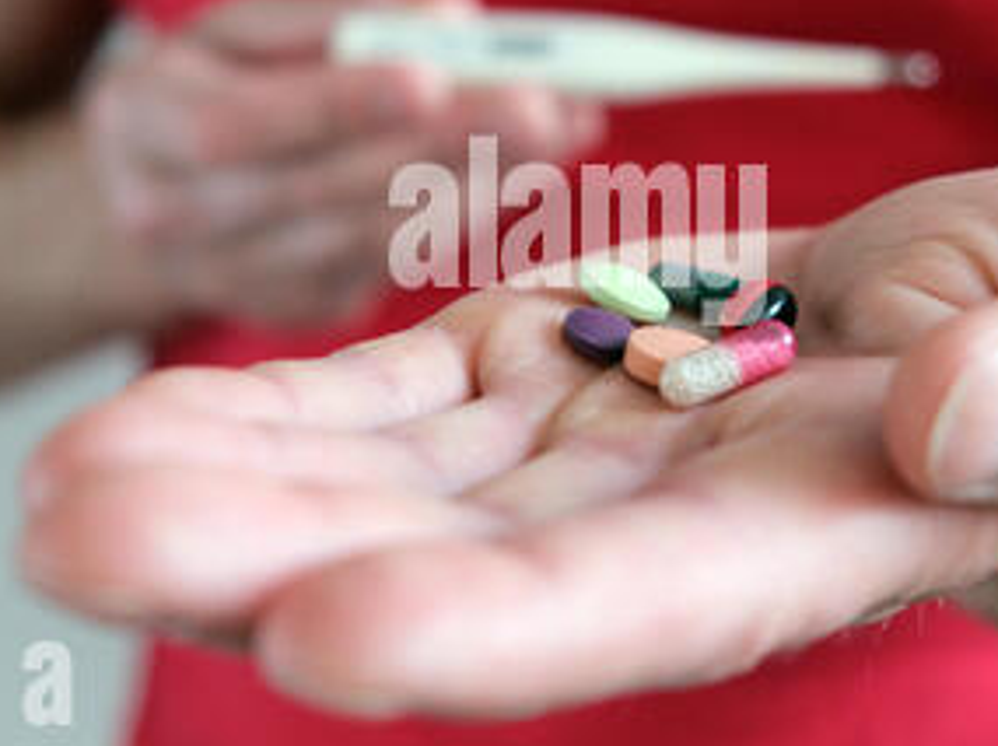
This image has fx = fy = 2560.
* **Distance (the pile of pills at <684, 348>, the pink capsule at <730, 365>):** 0.7 inches
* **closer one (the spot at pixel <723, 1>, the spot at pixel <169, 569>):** the spot at pixel <169, 569>
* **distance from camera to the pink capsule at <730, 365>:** 13.8 inches
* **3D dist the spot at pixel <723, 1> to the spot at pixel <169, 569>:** 10.4 inches
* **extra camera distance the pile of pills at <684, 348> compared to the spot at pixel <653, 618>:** 3.6 inches
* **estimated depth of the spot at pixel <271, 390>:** 12.5 inches
